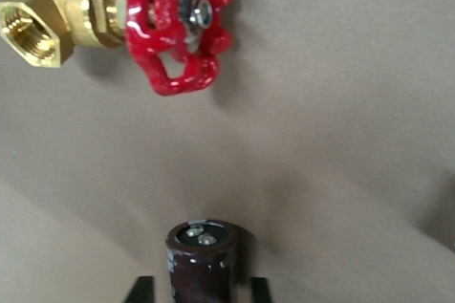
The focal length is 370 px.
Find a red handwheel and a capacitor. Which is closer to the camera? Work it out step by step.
Red handwheel: pixel (173, 13), depth ≈ 9.7 cm
Capacitor: pixel (204, 297), depth ≈ 14.5 cm
Comparison: 9.7 < 14.5
Closer to the camera: red handwheel
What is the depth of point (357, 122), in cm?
13.5
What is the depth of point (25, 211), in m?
0.198
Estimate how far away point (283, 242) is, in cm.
16.0
